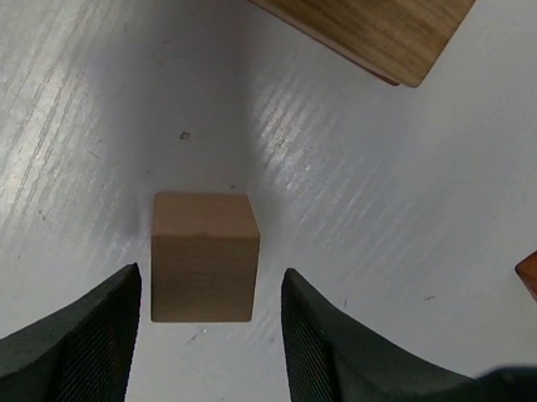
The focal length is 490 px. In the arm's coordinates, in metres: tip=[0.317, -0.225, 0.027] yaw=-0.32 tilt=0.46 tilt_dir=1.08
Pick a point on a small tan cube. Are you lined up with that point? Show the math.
Small tan cube: pixel (202, 242)
Going straight down, the gripper lands at: (208, 275)
Error right in the picture ≈ -0.002 m
Error up in the picture ≈ 0.017 m
Picture right, in the arm's axes = (cos(yaw), sin(yaw)) = (cos(-0.32), sin(-0.32)) = (0.949, -0.315)
Picture up, in the arm's axes = (-sin(yaw), cos(yaw)) = (0.315, 0.949)
Move = error right · picture right + error up · picture up = -0.002 · (0.949, -0.315) + 0.017 · (0.315, 0.949) = (0.003, 0.017) m
Goal = tip + move = (0.317, -0.225) + (0.003, 0.017) = (0.320, -0.208) m
Distance to move = √(0.003² + 0.017²) = 0.017 m
Lined up (within 0.02 m)? 0.017 < 0.02, so yes
